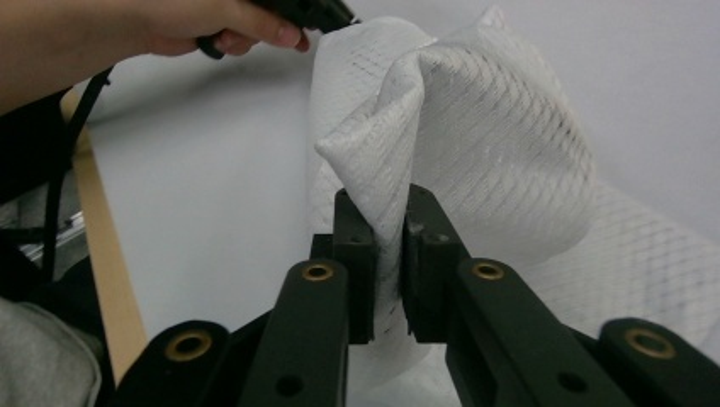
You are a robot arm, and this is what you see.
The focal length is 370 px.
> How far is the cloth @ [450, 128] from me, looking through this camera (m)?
0.11 metres
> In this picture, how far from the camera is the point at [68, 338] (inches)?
10 inches
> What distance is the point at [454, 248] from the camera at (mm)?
76 millimetres
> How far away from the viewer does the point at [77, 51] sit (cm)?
28 centimetres
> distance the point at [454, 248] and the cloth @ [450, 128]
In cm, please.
5 centimetres
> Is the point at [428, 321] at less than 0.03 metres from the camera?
no
